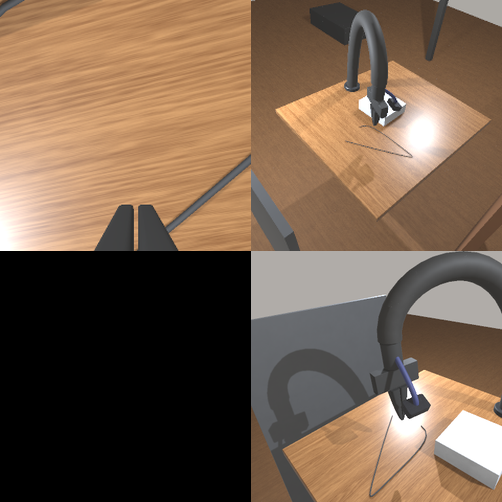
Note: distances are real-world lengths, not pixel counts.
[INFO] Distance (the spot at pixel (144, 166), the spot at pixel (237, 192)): 4.7 cm.
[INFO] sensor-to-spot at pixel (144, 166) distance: 21.4 cm.
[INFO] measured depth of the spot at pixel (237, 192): 21.5 cm.
